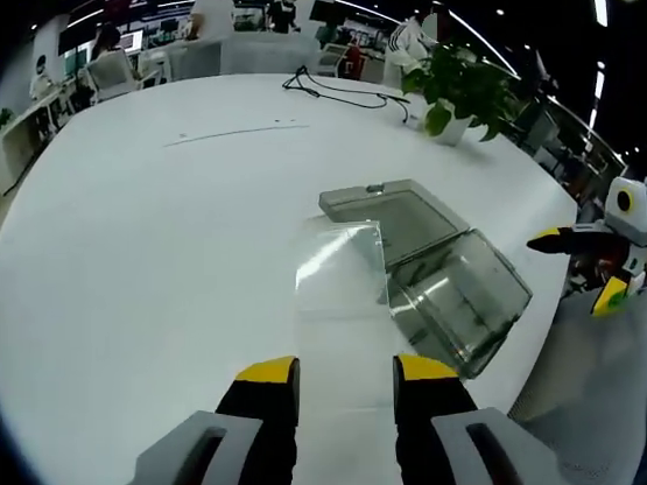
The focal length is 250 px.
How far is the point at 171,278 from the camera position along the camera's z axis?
0.641 ft

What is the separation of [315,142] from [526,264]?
1.446 feet

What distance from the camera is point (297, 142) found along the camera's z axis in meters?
0.409

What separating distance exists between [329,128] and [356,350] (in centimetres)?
47.2

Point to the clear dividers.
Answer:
[342,268]

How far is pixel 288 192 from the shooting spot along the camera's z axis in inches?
12.11

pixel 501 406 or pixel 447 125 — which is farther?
pixel 447 125

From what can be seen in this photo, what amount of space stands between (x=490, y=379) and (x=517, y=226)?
0.373 m

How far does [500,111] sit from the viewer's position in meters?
0.458

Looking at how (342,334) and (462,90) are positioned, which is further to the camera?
(462,90)

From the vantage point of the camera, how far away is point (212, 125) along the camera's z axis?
0.412 meters

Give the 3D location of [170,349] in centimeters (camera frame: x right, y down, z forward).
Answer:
(-12.3, 8.2, 15.4)

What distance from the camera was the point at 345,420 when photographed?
14.6cm

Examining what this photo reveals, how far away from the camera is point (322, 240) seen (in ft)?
0.503

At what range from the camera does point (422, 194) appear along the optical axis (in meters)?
0.322

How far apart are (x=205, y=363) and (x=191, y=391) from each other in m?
0.026

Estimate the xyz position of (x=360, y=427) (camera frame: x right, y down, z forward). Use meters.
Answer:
(0.025, 0.137, 0.144)

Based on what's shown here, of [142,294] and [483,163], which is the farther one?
[483,163]
